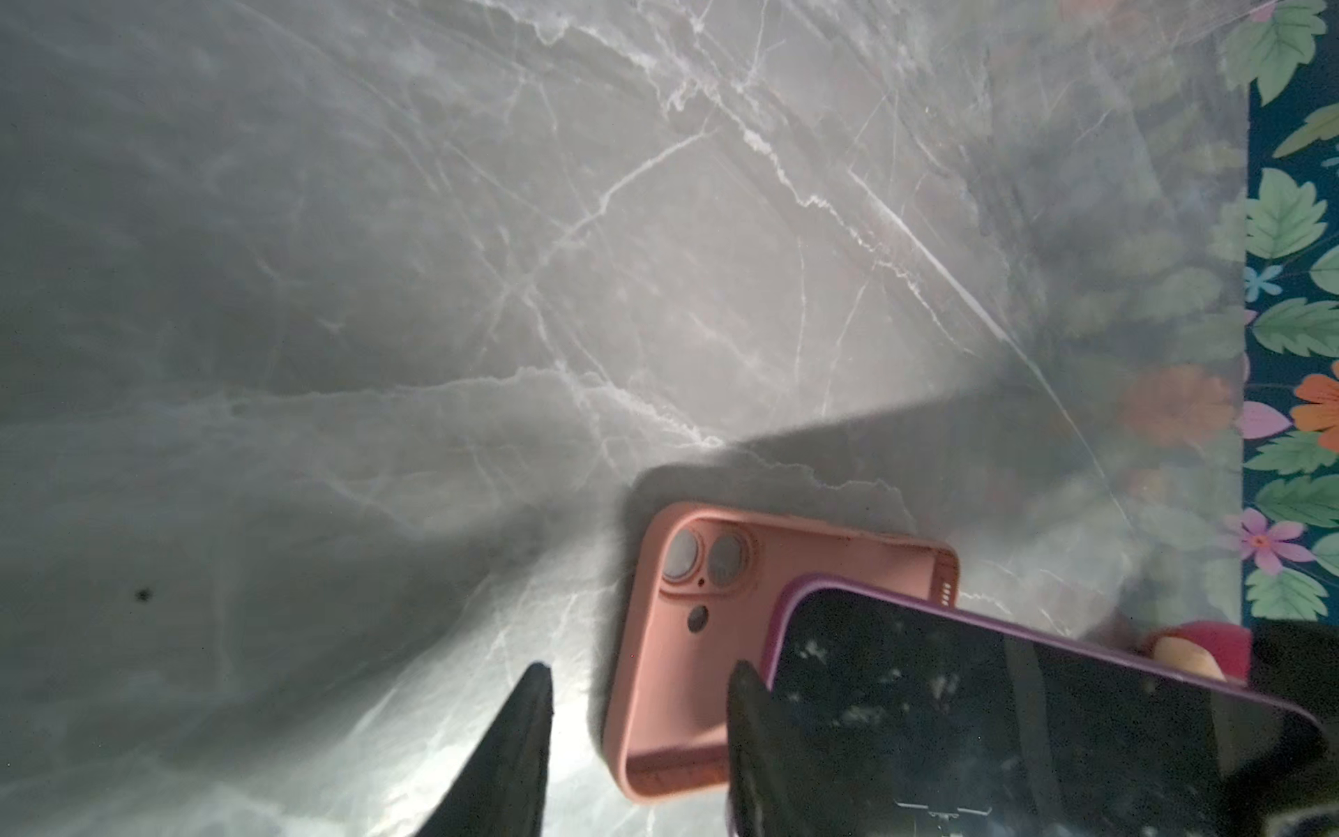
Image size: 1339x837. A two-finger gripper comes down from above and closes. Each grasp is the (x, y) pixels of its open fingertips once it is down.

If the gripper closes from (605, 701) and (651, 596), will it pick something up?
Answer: No

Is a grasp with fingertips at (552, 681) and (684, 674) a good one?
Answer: Yes

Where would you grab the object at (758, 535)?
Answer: [[702, 795], [724, 481]]

